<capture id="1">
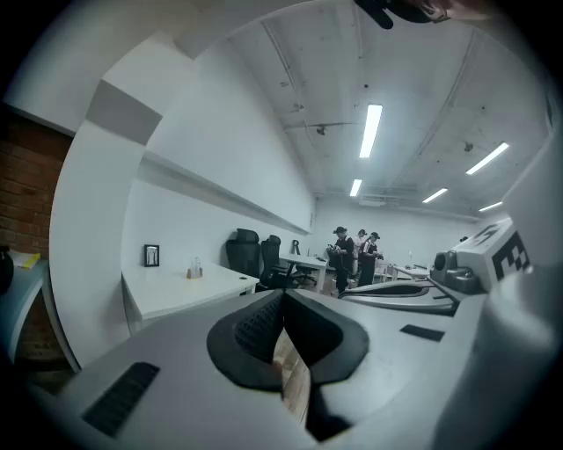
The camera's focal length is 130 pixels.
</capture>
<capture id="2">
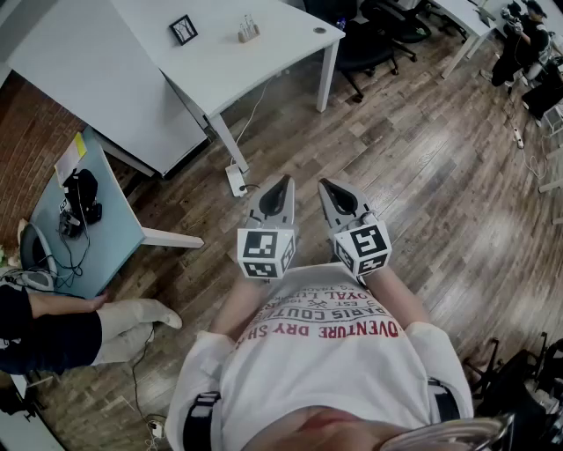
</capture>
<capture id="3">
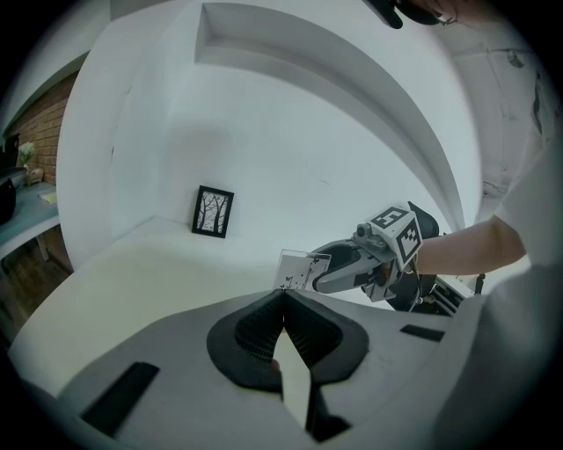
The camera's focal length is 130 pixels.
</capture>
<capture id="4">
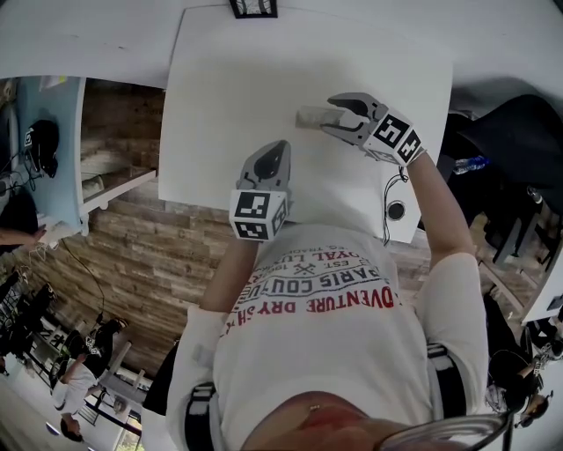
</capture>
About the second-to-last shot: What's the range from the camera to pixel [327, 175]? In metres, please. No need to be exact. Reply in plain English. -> The range from the camera to pixel [327, 175] is 0.5 metres.
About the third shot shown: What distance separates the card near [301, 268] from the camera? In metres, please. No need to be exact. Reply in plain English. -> The distance from the camera to the card near [301, 268] is 0.2 metres.
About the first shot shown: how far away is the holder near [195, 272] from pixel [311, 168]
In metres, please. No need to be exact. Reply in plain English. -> The real-world distance between pixel [311, 168] and the holder near [195, 272] is approximately 3.4 metres.
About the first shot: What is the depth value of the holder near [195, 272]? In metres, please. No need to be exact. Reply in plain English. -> Along the camera's viewing axis, the holder near [195, 272] is 0.8 metres out.
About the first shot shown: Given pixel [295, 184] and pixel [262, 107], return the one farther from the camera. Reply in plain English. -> Of pixel [295, 184] and pixel [262, 107], the one with the larger depth is pixel [295, 184].
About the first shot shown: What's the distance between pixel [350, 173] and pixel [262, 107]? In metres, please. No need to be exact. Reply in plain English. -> A straight line from pixel [350, 173] to pixel [262, 107] would be 2.9 metres long.
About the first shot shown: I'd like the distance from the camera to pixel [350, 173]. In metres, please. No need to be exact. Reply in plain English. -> As far as I can tell, pixel [350, 173] is 3.4 metres from the camera.
